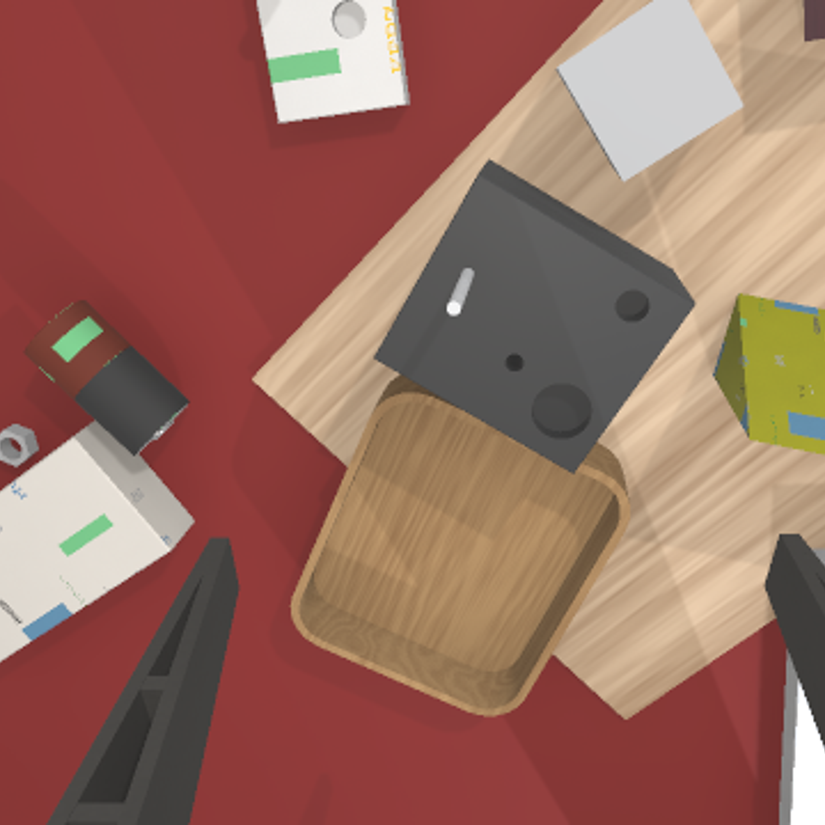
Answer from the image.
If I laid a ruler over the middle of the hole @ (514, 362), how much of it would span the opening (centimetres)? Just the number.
0.6
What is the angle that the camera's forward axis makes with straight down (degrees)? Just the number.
22
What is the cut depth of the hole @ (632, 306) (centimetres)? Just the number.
0.9
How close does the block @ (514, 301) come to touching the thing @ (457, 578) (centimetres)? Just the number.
0.5
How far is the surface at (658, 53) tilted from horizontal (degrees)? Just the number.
0
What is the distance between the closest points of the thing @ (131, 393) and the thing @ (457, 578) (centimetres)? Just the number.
7.4
